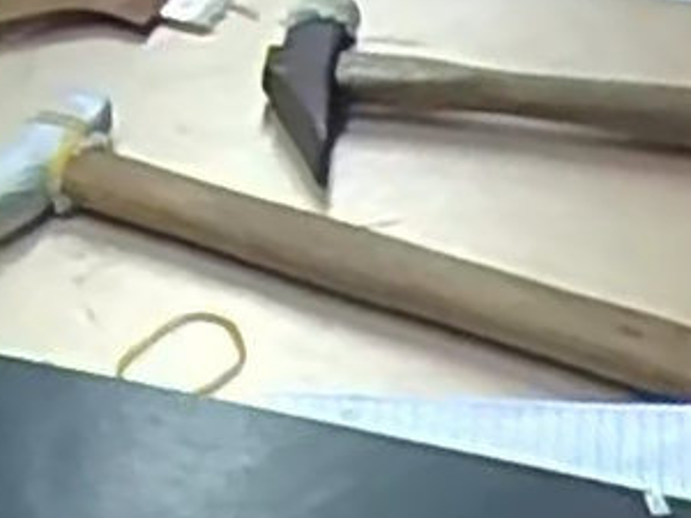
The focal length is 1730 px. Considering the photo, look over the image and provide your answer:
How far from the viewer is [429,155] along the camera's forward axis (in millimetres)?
623

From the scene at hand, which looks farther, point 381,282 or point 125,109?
point 125,109

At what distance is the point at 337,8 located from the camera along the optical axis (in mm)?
654

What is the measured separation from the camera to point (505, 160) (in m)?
0.62

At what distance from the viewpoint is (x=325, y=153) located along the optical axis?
595 mm

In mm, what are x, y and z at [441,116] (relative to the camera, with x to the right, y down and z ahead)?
(34, -52, 632)

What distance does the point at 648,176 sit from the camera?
24.56 inches

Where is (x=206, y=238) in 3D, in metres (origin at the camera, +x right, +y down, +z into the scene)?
(-0.047, -0.007, 0.577)

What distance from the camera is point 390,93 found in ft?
2.08

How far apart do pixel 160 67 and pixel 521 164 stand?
143 mm

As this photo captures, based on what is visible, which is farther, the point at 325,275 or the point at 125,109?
the point at 125,109

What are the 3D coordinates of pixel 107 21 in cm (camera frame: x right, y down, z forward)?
(-9.4, -9.4, 67.9)

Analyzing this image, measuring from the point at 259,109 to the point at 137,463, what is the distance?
0.21 m

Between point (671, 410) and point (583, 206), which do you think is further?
point (583, 206)

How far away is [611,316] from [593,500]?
0.08 meters

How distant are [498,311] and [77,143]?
0.16 meters

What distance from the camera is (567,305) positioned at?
0.54 metres

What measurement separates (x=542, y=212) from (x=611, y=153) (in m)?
0.04

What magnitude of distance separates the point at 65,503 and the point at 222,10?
282 mm

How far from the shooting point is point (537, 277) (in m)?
0.56

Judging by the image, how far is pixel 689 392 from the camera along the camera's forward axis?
1.721 ft
